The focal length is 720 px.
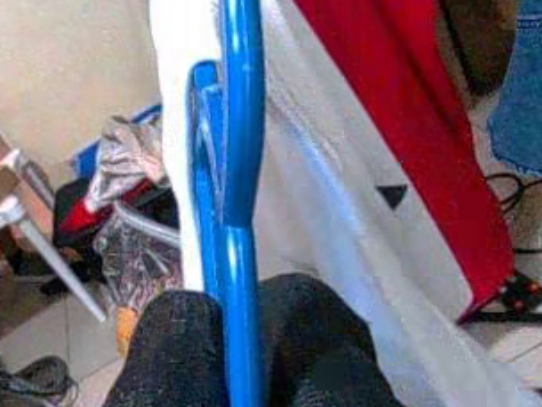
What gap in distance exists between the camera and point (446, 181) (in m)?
0.958

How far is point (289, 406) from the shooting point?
0.070 m

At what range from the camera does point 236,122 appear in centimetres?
7.6

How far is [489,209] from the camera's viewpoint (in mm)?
1002

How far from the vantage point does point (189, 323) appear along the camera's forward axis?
77mm

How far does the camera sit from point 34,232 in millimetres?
1436

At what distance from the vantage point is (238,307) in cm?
7.3

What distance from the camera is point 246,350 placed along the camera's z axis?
0.071 m

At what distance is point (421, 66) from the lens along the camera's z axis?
917 mm
